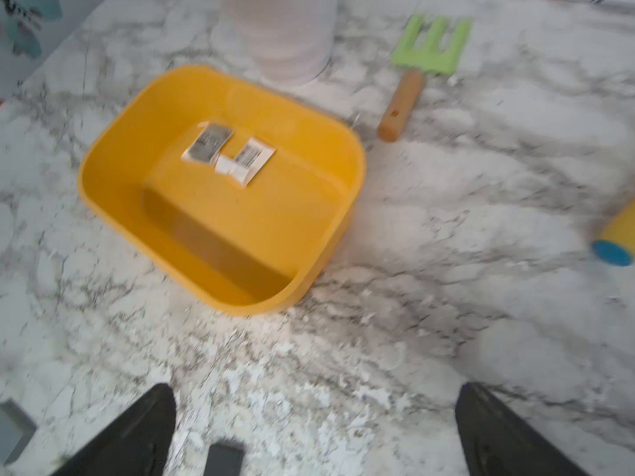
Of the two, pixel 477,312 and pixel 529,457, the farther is pixel 477,312.
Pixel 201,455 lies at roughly 225 mm from the camera.
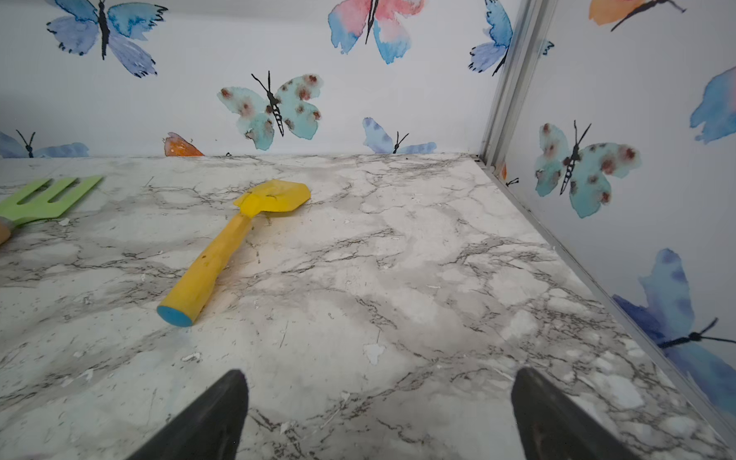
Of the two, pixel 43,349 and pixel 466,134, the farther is pixel 466,134.
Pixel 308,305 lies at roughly 232 mm from the camera.
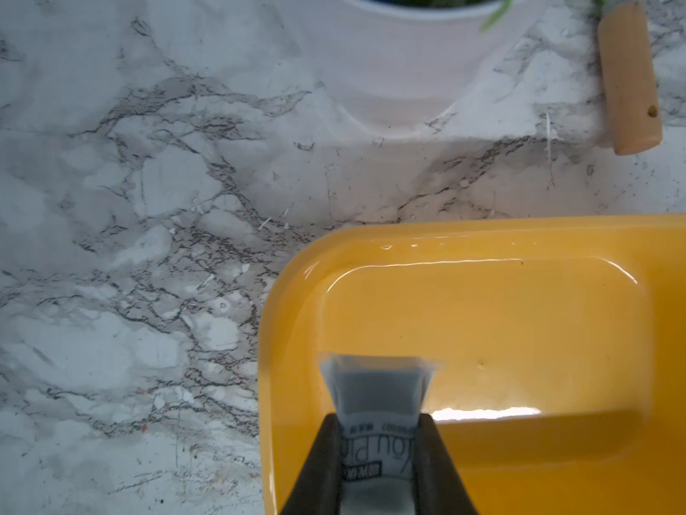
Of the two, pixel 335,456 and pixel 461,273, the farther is pixel 461,273.
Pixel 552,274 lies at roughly 180 mm from the camera.
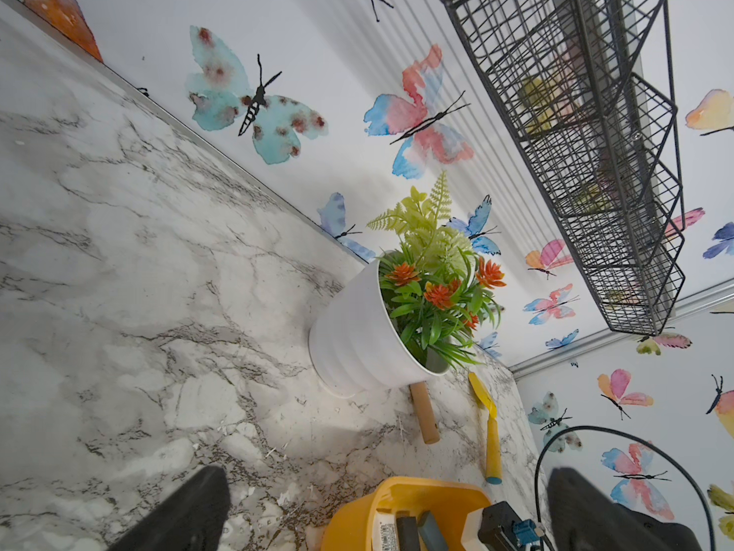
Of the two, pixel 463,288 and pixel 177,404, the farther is pixel 463,288.
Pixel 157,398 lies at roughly 235 mm from the camera.
